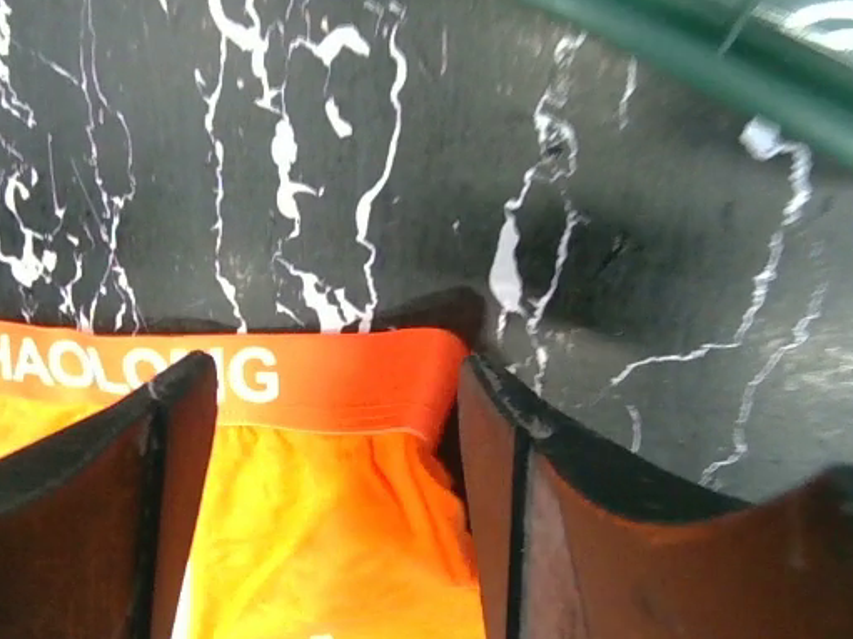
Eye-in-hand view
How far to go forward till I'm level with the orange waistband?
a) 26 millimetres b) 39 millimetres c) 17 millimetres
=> b
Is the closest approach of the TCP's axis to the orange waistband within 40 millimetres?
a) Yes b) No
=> b
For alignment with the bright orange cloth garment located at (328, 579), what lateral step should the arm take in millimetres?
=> left by 6 millimetres
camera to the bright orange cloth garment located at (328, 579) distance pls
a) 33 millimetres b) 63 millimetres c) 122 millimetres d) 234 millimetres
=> d
